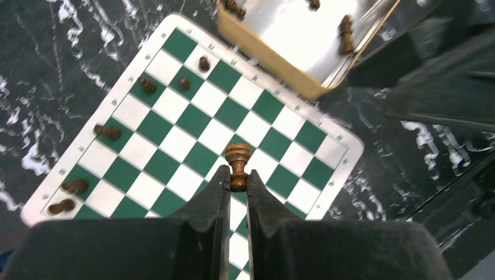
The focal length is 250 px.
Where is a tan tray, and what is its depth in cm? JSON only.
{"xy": [279, 33], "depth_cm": 35.7}
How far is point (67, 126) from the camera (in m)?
0.32
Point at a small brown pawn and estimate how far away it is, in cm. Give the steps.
Location: (237, 151)
Edge pixels: (237, 143), (237, 192)
Span in pixels = 192 − 143 = 49 px
Actual span ≈ 2.8 cm
Distance = focal length × actual span ÷ span in pixels = 250 × 2.8 ÷ 49 = 14.3 cm
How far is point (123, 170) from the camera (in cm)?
32.7
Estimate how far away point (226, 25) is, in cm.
31.9
